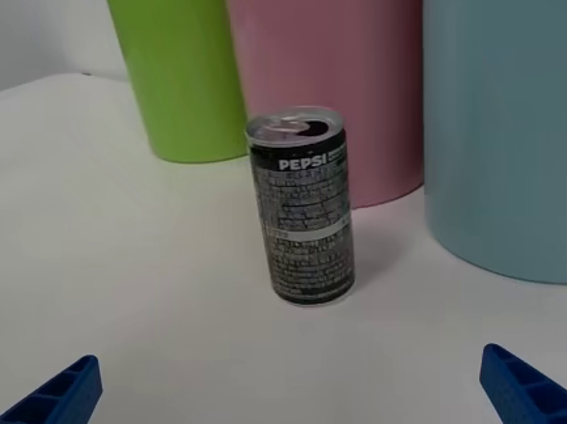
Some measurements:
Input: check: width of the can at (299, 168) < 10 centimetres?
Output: yes
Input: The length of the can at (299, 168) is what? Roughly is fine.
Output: approx. 11 centimetres
